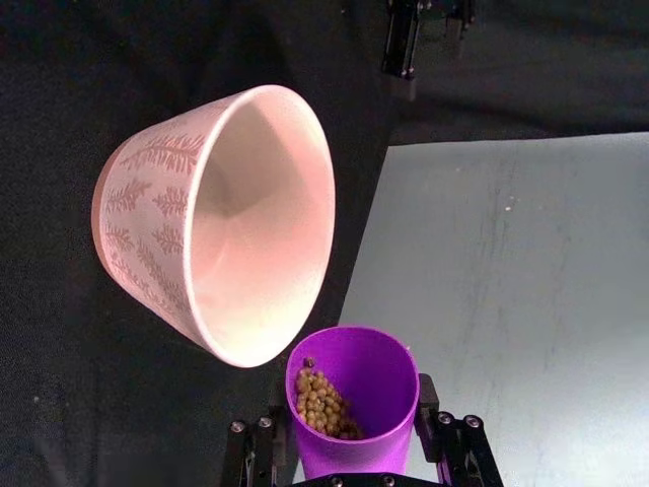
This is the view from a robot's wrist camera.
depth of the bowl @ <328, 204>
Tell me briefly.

About 0.251 m.

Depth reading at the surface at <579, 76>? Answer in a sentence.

I'd estimate 0.733 m.

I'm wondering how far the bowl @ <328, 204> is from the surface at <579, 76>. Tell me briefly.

Around 0.732 m, point to point.

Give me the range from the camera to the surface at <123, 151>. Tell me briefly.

About 0.183 m.

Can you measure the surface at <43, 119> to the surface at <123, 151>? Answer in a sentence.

It's about 0.033 m.

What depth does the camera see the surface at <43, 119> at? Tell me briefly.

0.157 m, roughly.

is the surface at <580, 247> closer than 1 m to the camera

Yes

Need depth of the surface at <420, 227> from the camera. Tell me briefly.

Approximately 0.842 m.

